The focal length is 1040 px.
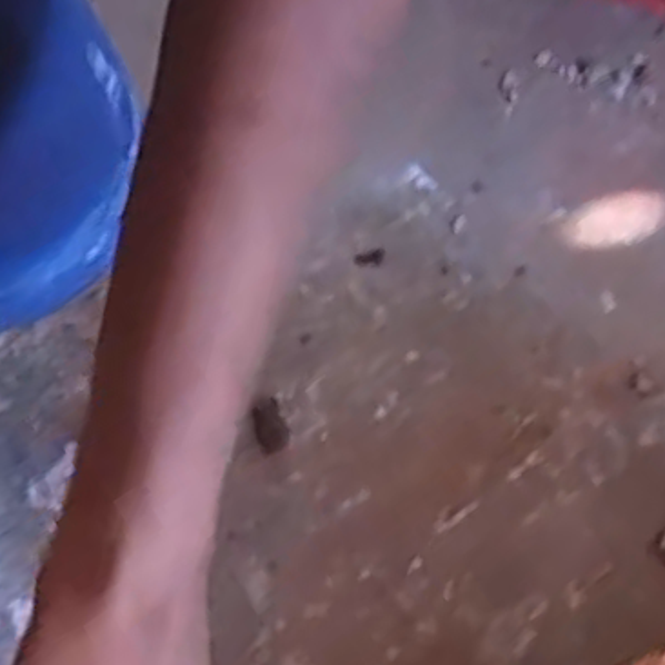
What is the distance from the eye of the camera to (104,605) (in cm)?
26.5

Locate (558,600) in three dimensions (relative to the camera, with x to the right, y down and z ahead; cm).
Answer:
(9.4, 11.1, 44.3)

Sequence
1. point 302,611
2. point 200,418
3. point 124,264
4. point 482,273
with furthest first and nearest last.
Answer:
1. point 482,273
2. point 302,611
3. point 124,264
4. point 200,418

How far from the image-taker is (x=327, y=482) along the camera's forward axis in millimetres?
465

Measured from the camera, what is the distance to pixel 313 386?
0.481 m

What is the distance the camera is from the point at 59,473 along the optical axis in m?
0.467

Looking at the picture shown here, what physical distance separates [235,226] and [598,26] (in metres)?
0.322

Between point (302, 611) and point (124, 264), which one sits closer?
point (124, 264)

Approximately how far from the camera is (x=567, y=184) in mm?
514

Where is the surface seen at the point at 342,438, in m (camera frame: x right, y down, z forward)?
(0.005, 0.047, 0.474)

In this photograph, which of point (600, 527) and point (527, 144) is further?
point (527, 144)

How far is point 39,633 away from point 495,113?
35.8 centimetres

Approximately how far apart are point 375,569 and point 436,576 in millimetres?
26

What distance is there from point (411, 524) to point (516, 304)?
0.378 ft

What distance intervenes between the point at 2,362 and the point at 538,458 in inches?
9.78

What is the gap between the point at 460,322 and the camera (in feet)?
1.614

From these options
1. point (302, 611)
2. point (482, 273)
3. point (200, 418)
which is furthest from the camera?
point (482, 273)

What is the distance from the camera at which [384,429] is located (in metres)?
0.478

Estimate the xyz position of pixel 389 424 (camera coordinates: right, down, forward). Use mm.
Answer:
(26, 41, 479)

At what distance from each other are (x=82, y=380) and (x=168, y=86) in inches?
7.51

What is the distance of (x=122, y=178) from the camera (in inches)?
18.80

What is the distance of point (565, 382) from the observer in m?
0.485

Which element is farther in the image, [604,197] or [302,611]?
[604,197]
